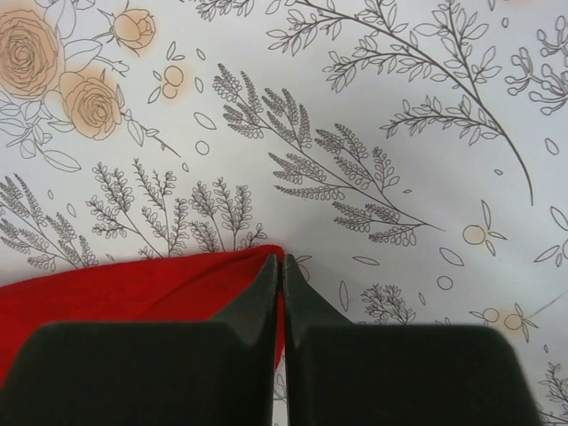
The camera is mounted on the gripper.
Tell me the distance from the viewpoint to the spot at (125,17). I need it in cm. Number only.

14.6

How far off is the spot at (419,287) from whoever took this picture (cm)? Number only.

14.5

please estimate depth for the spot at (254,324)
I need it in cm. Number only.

7.7

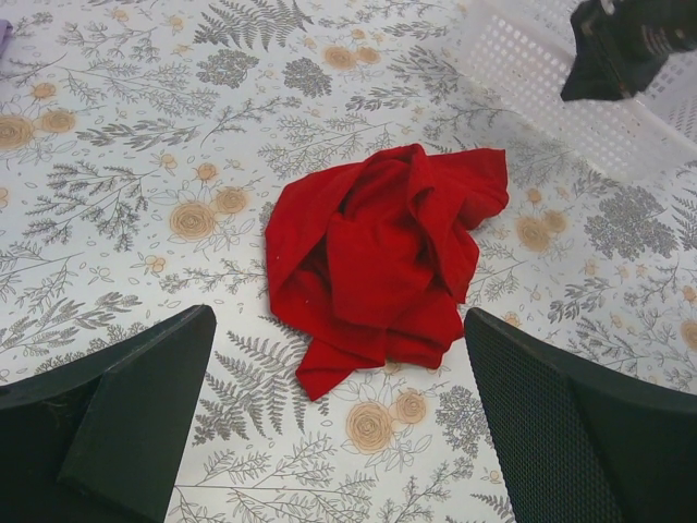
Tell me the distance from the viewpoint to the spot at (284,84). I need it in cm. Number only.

48.4

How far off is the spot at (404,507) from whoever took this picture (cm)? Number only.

33.2

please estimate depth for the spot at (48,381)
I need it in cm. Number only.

8.1

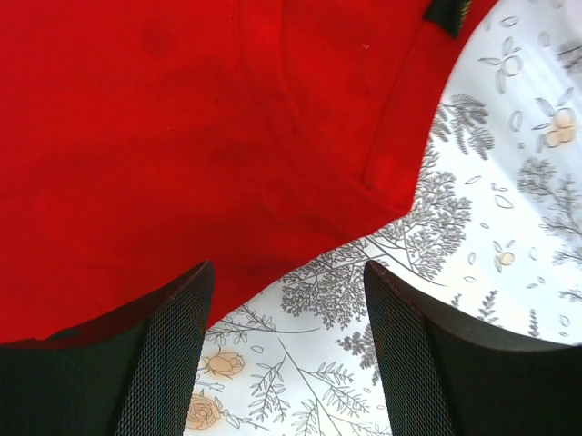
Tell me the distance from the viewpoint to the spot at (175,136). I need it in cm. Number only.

15.3

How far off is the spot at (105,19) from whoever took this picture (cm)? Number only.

13.7

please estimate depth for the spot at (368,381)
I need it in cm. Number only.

20.8

